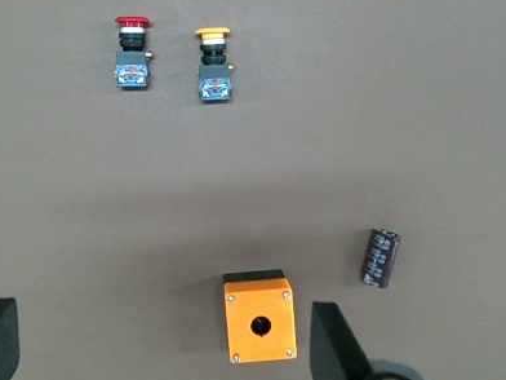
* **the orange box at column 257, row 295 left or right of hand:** right
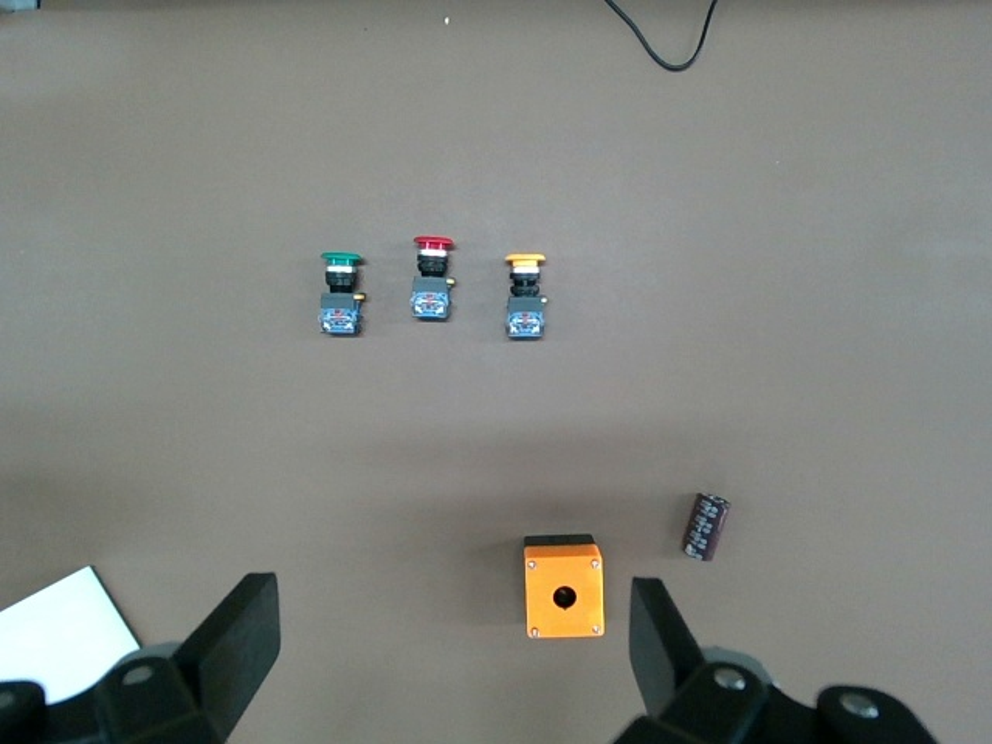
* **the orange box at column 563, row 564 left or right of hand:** right
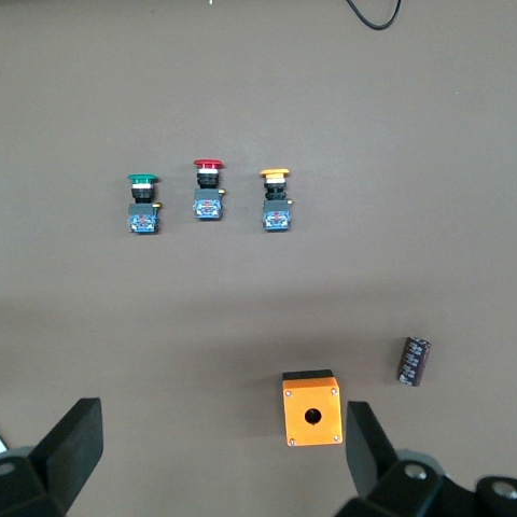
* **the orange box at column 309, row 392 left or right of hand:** right
